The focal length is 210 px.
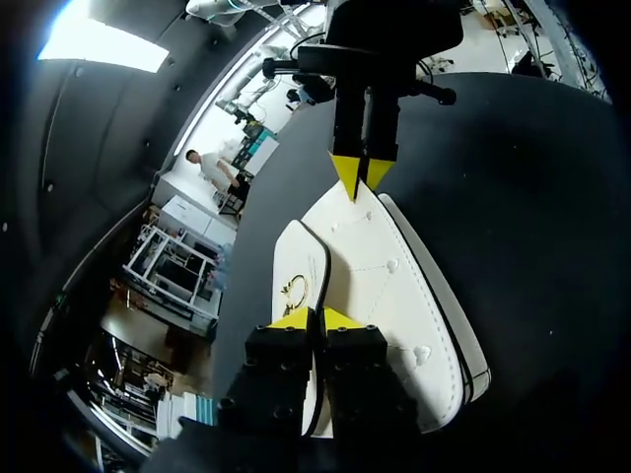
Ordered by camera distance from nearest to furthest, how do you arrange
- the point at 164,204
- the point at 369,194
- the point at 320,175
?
the point at 369,194 < the point at 320,175 < the point at 164,204

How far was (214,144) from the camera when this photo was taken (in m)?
5.090

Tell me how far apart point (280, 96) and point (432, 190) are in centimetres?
585.8

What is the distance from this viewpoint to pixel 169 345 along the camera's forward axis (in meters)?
3.071

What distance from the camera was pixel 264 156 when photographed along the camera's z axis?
1494 mm

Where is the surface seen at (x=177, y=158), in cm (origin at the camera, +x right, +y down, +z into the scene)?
(-414.2, -230.4, 499.6)

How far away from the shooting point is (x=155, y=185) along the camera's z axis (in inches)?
181.96

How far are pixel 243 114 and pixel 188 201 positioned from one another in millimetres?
4468

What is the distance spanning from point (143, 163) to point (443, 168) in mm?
6600

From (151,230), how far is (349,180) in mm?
4670

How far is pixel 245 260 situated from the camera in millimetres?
517

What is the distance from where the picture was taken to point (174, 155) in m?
4.799

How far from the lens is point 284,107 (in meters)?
4.747

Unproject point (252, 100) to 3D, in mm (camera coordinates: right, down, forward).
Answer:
(-747, -1609, 2041)

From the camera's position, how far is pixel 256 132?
15.261 feet

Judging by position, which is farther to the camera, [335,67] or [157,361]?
[157,361]

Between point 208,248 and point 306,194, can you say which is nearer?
point 306,194

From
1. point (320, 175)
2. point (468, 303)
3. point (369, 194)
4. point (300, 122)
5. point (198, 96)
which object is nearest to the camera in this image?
point (468, 303)

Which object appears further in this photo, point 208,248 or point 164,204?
point 164,204

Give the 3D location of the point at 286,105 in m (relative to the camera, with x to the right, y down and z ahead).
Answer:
(-0.764, -3.394, 4.727)

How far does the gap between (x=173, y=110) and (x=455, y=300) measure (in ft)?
20.838

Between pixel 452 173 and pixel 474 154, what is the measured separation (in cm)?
3.1

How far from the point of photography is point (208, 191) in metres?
5.557
